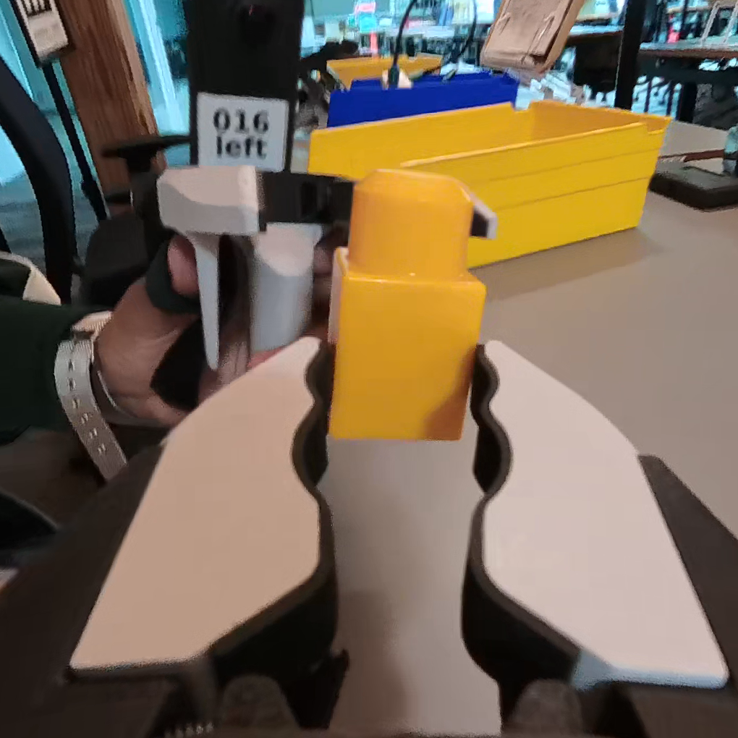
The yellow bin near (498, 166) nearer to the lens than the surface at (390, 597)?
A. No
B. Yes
A
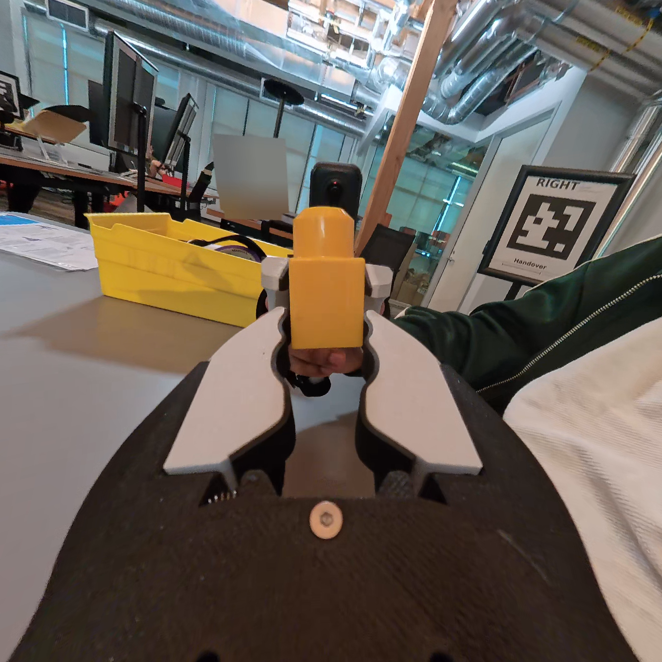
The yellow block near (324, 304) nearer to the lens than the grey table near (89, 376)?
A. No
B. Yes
B
